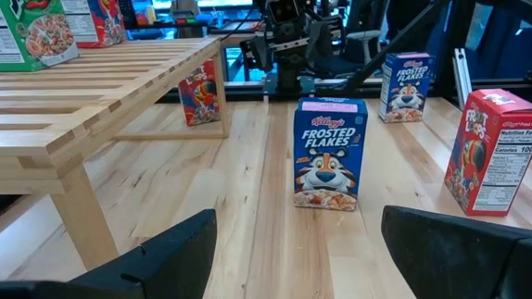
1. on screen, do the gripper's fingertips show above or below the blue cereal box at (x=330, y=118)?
below
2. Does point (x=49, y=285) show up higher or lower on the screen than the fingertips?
lower
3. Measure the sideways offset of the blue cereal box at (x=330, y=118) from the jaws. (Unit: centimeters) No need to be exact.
right by 5 centimeters
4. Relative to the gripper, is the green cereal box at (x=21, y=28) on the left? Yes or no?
yes
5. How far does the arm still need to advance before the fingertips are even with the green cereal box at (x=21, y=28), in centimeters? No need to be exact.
22 centimeters
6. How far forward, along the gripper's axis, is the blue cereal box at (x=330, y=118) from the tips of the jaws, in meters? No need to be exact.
0.22 meters
